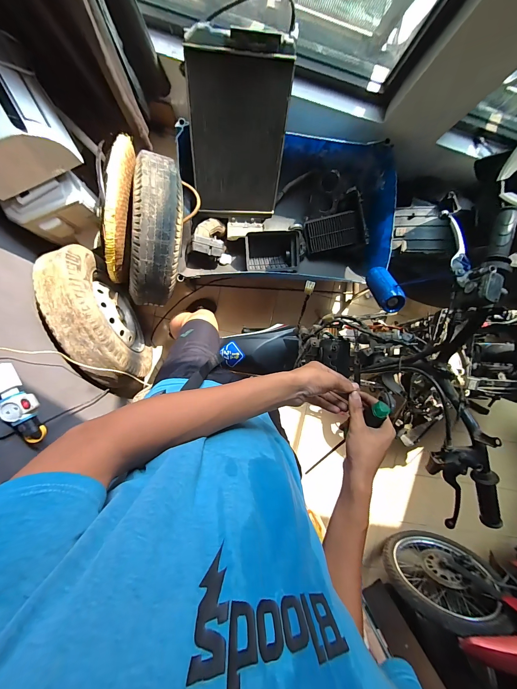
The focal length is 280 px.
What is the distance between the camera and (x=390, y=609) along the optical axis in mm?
1641

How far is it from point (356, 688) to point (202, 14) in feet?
5.568

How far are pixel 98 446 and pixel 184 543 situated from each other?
12.1 centimetres

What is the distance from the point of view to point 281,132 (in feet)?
3.596

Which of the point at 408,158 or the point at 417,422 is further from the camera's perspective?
the point at 408,158

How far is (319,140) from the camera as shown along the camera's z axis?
1246mm

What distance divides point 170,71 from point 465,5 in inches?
43.74

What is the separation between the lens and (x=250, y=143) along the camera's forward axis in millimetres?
1123

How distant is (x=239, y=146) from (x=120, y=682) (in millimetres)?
1392

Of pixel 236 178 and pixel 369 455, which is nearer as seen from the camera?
pixel 369 455

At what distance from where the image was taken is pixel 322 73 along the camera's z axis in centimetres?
113.2

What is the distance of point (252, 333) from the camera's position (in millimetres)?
950

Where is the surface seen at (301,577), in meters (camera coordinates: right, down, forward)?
(0.037, 0.199, 0.235)

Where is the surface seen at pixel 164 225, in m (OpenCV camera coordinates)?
(-0.311, -0.392, 0.906)

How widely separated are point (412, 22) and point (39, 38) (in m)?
1.483

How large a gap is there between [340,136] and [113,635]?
161.5 cm

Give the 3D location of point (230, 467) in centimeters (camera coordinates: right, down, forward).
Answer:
(-2.9, 12.9, 28.9)

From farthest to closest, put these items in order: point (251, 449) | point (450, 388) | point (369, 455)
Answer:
point (450, 388)
point (369, 455)
point (251, 449)

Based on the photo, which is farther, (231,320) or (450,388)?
(231,320)

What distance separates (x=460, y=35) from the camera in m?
0.825

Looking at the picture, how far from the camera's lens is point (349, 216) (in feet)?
4.321

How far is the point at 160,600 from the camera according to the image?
15.7 cm

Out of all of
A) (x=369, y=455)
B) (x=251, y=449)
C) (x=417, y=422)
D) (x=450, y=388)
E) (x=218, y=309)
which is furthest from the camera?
(x=218, y=309)
